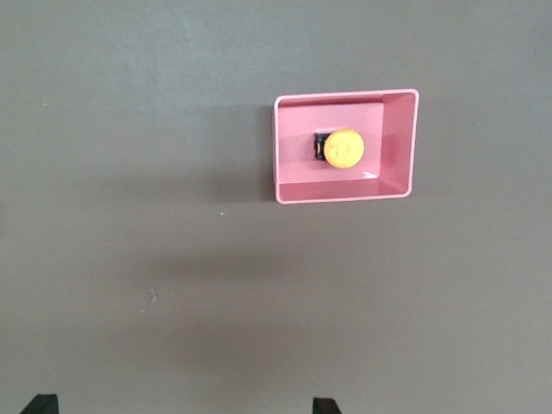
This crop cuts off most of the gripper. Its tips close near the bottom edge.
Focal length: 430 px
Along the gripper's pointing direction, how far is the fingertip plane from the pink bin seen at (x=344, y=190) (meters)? approximately 0.330 m
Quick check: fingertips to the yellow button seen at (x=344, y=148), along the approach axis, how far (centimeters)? approximately 27.8 cm
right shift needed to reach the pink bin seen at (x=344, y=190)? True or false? true
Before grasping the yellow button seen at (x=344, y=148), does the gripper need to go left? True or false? false
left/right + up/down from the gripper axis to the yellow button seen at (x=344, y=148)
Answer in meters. 0.138 m to the right, then 0.130 m up
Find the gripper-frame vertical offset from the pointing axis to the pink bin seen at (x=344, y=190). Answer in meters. 0.091 m up
